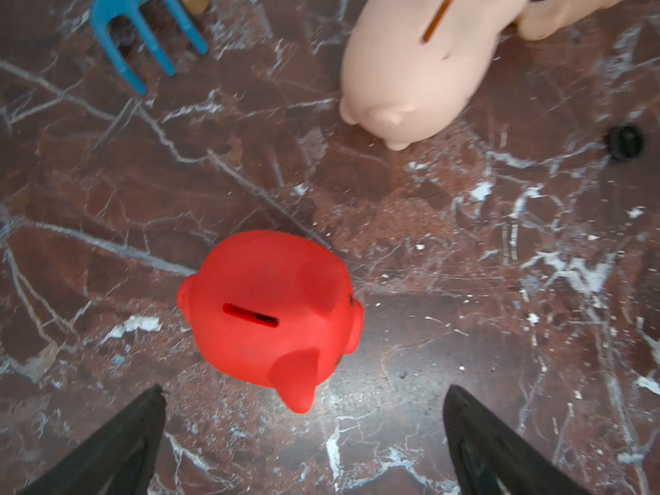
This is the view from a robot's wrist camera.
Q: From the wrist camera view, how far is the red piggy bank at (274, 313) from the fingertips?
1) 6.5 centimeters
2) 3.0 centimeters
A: 1)
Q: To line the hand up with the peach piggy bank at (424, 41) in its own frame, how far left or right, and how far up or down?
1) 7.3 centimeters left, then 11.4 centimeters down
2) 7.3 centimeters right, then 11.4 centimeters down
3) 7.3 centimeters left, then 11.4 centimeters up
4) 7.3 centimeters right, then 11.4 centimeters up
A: 4)
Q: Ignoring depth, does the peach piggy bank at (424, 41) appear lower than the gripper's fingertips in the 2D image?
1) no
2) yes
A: 1)
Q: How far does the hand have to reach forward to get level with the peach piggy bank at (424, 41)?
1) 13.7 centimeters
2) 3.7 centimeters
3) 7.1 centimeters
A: 1)
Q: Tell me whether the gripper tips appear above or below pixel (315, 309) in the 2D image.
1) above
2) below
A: 2)
